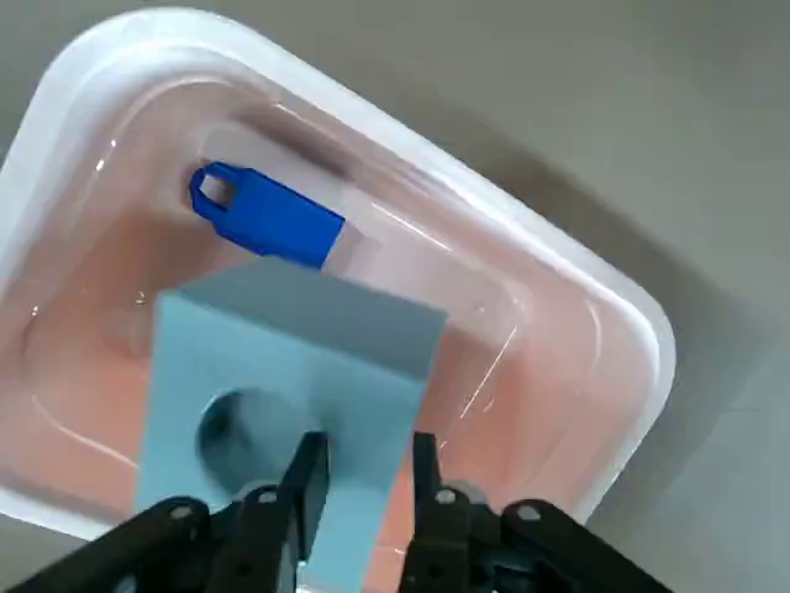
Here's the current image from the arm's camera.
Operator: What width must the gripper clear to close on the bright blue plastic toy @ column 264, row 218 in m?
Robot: About 0.049m
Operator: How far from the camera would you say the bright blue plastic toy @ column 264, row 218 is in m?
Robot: About 0.314m
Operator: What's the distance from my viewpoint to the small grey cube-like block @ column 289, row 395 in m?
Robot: About 0.149m
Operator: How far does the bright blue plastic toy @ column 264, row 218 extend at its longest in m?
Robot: About 0.102m
